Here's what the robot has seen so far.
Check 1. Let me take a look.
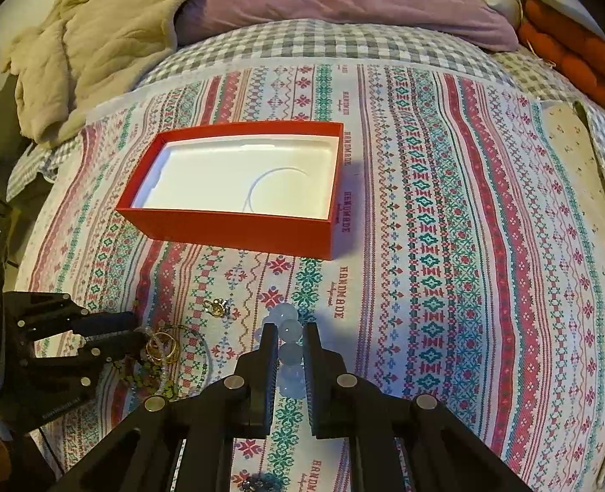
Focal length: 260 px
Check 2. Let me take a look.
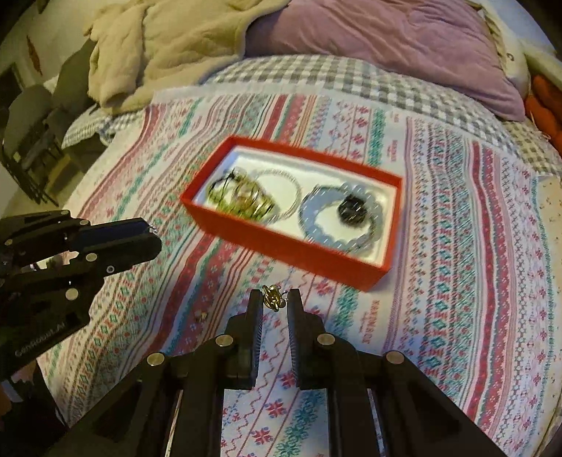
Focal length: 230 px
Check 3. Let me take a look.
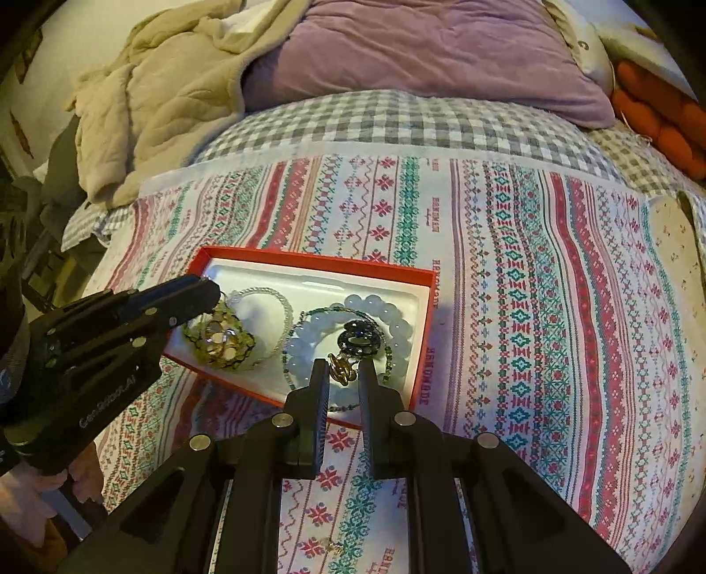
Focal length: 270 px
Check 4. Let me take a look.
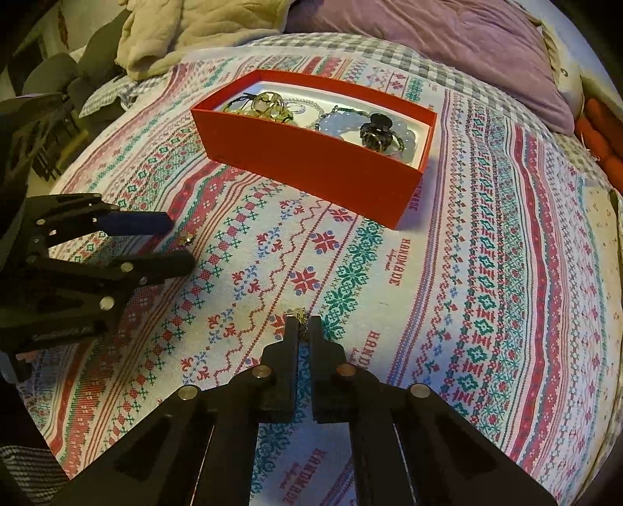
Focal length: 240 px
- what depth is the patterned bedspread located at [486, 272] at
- Roughly 5.7 in from the viewpoint.
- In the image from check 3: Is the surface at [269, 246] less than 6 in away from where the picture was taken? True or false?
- False.
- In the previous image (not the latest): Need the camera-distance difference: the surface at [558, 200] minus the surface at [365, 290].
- The surface at [558, 200] is 1.3 in farther back.
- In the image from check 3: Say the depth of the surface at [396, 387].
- Approximately 5.5 in.
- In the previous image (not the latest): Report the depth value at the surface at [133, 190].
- Looks like 16.2 in.
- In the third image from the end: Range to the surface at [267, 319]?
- Roughly 7.3 in from the viewpoint.
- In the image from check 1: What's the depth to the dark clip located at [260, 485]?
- Looks like 5.1 in.
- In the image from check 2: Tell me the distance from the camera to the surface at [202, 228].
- Around 9.1 in.
